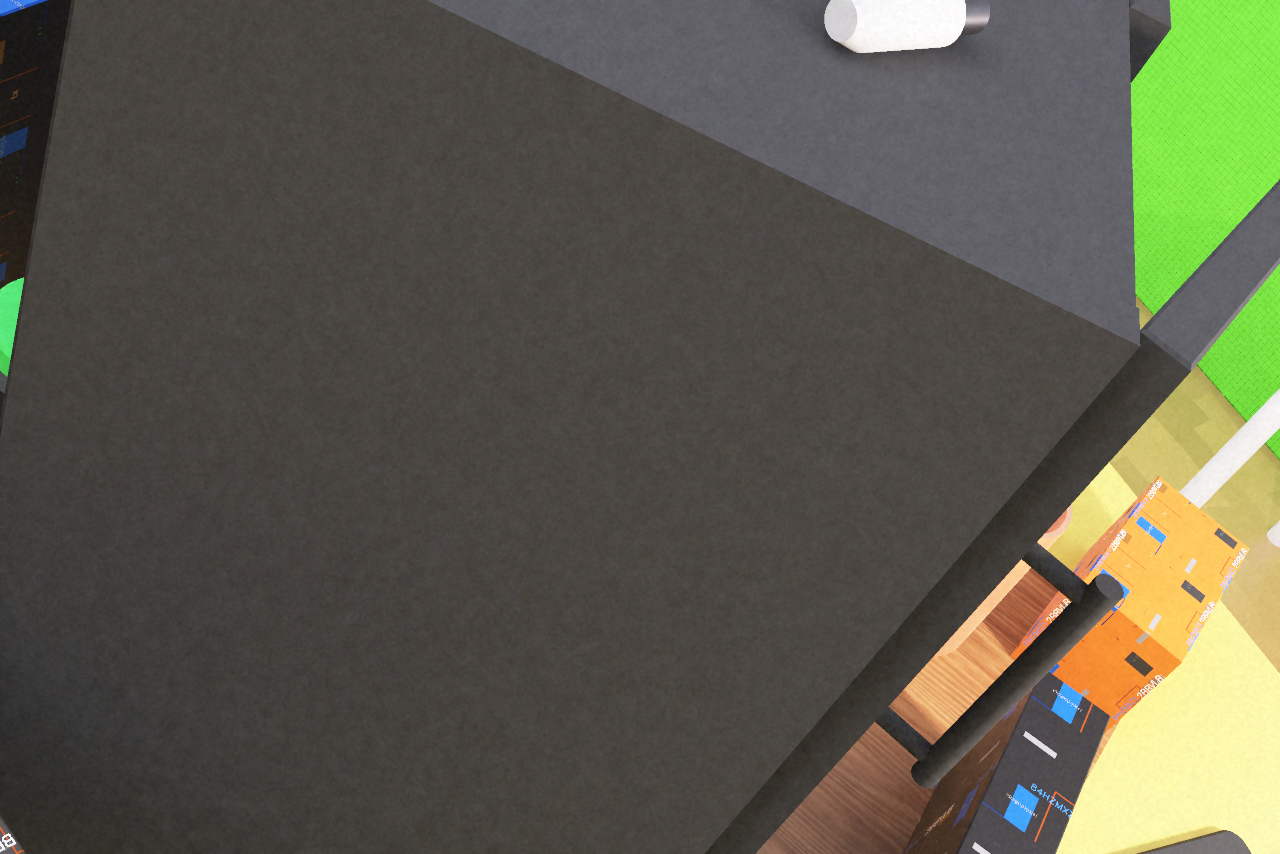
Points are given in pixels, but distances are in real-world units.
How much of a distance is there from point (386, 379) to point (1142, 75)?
7.109 ft

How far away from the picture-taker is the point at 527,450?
407 mm

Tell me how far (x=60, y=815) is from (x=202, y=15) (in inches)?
13.37

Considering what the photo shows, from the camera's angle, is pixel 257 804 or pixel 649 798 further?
pixel 257 804

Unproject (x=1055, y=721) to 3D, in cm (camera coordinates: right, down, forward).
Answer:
(19.4, 13.8, 75.6)

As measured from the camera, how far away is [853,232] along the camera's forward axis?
0.344 metres

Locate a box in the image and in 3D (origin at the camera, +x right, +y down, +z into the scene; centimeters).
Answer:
(1157,603), at (27.9, 9.5, 87.1)

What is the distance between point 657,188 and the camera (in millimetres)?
348

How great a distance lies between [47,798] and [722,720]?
0.850ft

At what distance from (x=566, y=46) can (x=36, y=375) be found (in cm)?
18.2

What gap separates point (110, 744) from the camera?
0.536 metres

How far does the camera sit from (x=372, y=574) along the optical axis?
451 millimetres

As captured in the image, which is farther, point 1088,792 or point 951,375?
point 1088,792

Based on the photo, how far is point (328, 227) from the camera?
374mm

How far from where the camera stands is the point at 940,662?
2.908ft

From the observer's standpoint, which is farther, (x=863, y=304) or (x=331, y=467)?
(x=331, y=467)

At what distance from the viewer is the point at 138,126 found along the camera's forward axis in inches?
14.44

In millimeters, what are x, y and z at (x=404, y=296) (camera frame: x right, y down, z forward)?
(-56, -31, 383)
